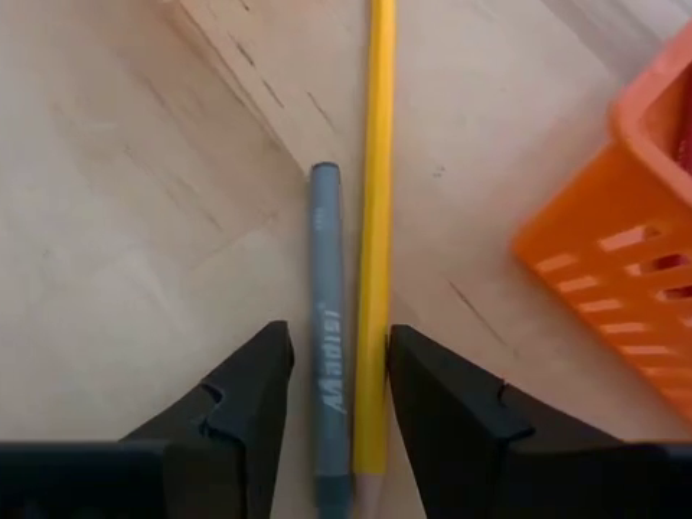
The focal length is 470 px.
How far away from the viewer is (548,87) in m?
0.145

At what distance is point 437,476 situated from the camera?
82mm

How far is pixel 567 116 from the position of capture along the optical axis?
14.4 centimetres

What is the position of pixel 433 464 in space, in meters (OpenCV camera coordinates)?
(0.015, 0.036, 0.084)

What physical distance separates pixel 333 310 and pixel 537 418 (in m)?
0.050

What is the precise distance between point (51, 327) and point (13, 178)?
37 millimetres

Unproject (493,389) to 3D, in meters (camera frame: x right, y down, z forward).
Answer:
(0.023, 0.021, 0.076)

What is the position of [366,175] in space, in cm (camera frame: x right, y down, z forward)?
(0.5, -2.1, 12.0)

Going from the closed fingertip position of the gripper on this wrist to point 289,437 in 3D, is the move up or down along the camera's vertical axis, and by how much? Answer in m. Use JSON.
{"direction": "down", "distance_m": 0.019}

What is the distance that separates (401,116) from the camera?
0.131 meters

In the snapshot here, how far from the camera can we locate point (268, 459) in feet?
0.267

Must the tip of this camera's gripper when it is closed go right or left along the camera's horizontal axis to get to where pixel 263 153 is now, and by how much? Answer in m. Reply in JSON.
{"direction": "left", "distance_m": 0.020}

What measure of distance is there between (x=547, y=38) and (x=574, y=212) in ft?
0.249

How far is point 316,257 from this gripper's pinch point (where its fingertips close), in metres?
0.021

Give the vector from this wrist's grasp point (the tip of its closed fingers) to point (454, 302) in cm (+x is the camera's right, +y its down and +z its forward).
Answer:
(2.7, -0.9, 0.8)

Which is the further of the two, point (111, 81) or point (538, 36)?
point (538, 36)

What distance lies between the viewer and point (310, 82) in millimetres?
128

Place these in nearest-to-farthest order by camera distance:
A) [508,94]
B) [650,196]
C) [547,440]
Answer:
[547,440] < [650,196] < [508,94]

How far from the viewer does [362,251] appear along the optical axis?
0.115 m

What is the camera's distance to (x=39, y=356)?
9.3cm

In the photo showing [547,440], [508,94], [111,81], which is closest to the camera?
[547,440]

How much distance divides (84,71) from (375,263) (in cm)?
8.9

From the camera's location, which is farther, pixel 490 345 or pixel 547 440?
pixel 490 345

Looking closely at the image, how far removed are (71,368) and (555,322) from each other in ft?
0.373

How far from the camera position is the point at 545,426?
0.066 m

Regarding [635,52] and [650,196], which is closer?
[650,196]

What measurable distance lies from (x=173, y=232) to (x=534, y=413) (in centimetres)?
8.2
